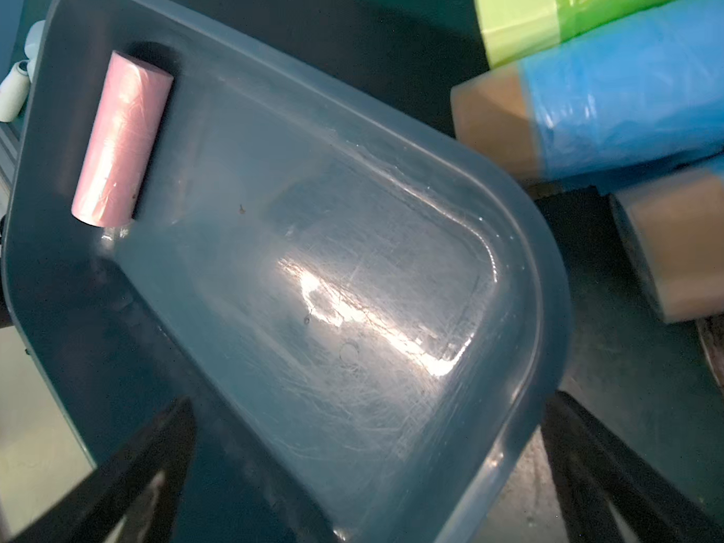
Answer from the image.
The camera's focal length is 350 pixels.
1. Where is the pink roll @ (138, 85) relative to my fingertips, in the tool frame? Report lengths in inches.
Left 6.4 inches, up 2.3 inches, forward 8.2 inches.
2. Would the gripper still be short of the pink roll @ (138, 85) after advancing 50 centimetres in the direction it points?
Nope.
